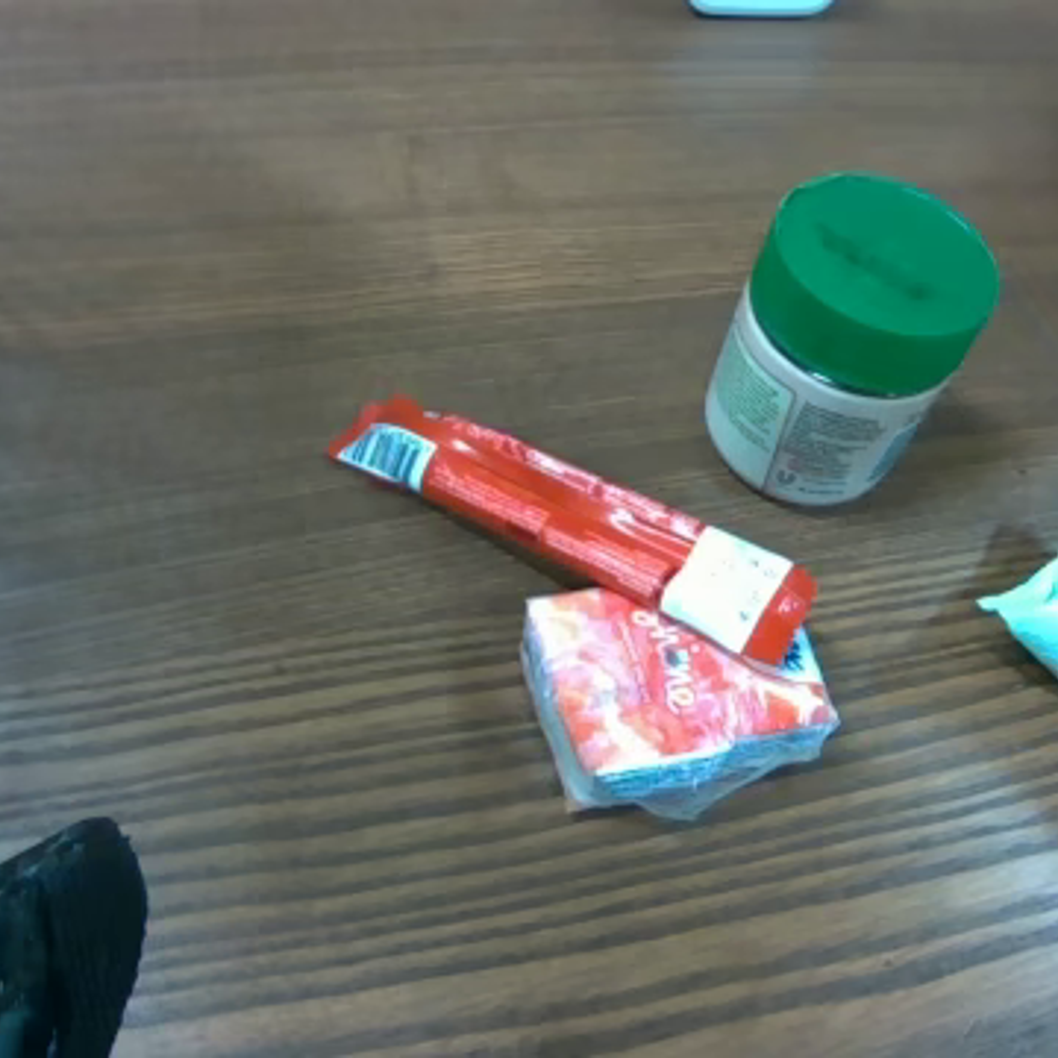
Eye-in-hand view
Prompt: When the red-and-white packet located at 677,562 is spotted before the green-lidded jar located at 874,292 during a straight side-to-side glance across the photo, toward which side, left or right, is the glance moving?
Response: right

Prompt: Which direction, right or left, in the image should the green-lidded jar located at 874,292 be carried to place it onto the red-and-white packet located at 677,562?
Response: left

